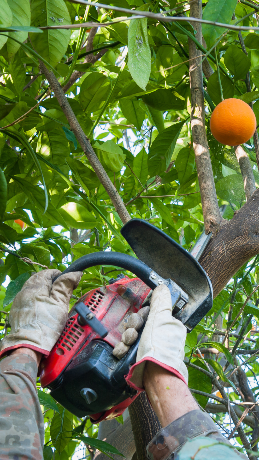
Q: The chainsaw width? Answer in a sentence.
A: From the image, the width of the chainsaw is estimated at 21.6 centimetres.
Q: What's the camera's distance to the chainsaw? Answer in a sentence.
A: The range from the camera to the chainsaw is 95.6 centimetres.
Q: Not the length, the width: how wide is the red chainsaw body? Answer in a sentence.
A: The true width of the red chainsaw body is 19.6 centimetres.
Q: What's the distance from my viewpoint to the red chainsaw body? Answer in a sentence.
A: Looking through the camera, the red chainsaw body is about 92.6 centimetres away.
